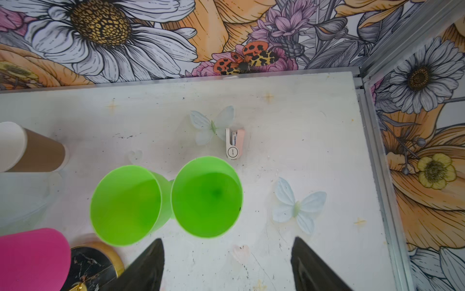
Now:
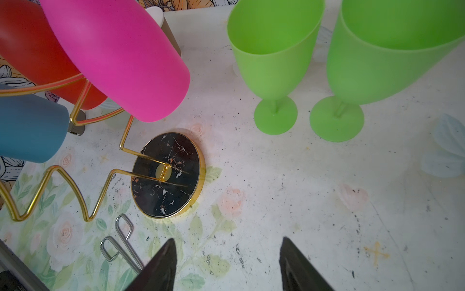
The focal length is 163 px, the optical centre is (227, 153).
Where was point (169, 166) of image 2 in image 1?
[83, 285]
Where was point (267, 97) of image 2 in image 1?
hidden
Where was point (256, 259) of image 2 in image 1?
out of view
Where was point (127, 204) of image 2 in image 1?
out of view
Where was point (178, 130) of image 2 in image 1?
[84, 238]
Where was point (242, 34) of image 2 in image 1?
[111, 200]
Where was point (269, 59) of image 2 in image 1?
[131, 244]
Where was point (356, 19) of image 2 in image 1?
[193, 177]
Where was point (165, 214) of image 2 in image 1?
out of view
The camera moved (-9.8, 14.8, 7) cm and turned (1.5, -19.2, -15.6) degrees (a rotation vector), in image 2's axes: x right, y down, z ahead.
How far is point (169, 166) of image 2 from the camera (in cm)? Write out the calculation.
Same point in image 1: (83, 285)
Lens distortion: small, but non-square pixels can throw off triangulation
Depth ≈ 30.8 cm
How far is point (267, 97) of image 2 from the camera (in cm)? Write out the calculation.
Same point in image 1: hidden, so can't triangulate
Depth ≈ 19.4 cm
